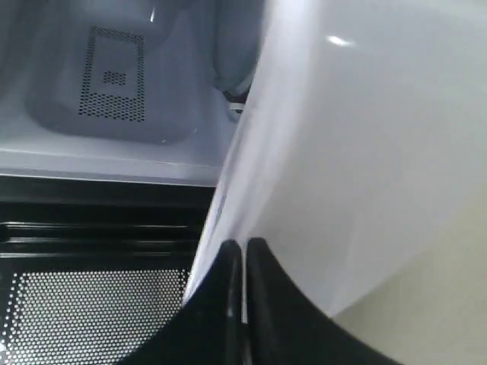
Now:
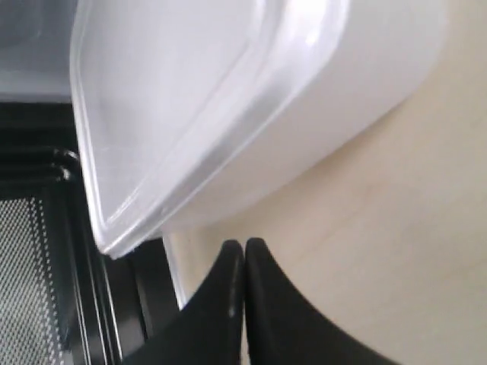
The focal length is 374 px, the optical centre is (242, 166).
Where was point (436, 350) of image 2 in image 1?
out of view
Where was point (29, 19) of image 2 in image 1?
[189, 115]
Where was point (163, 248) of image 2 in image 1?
hidden
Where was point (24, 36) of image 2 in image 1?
[186, 130]
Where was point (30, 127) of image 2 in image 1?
[185, 206]
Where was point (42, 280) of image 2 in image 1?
hidden
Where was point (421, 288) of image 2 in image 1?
out of view
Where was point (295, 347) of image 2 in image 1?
on the gripper
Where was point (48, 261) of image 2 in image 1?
hidden
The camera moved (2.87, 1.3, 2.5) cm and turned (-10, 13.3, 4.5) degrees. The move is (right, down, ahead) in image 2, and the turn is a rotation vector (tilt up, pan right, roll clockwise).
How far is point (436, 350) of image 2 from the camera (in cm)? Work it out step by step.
Same point in image 1: out of view, so can't triangulate
Depth by eye ≈ 11.3 cm
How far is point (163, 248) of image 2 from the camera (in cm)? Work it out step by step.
Same point in image 1: hidden, so can't triangulate
Depth by eye ≈ 24.4 cm
